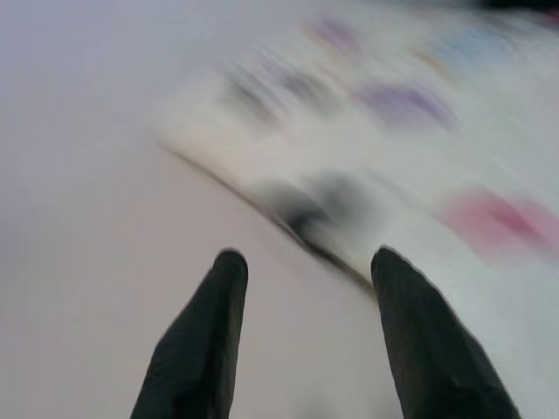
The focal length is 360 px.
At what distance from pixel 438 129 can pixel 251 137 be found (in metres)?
0.226

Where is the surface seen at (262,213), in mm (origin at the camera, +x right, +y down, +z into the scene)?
(-24, 5, 428)

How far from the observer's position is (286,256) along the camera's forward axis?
369 millimetres

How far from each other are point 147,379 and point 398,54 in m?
0.565

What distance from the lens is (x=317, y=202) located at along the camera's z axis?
37.3cm

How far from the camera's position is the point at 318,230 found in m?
0.364

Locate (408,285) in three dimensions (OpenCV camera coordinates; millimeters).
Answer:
(30, 18, 86)

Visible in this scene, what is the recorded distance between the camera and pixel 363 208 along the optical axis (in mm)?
353

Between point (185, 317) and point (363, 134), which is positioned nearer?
point (185, 317)

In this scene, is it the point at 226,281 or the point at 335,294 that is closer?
the point at 226,281

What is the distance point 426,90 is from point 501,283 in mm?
253

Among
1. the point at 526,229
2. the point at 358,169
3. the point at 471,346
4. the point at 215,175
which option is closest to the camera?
the point at 471,346

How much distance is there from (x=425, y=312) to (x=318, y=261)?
277 mm

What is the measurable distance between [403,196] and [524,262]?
11.2 cm

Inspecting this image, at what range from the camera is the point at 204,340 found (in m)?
0.065

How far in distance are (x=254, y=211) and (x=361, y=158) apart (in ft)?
0.464

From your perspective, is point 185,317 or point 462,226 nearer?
point 185,317

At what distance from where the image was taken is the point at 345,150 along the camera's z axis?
39.6 cm

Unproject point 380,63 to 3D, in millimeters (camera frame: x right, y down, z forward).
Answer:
(141, -211, 511)

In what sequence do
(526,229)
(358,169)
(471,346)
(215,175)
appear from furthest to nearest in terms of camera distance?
(215,175), (358,169), (526,229), (471,346)

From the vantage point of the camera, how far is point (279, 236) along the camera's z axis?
392 mm

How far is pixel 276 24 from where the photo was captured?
791 mm

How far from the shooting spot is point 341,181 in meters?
0.372
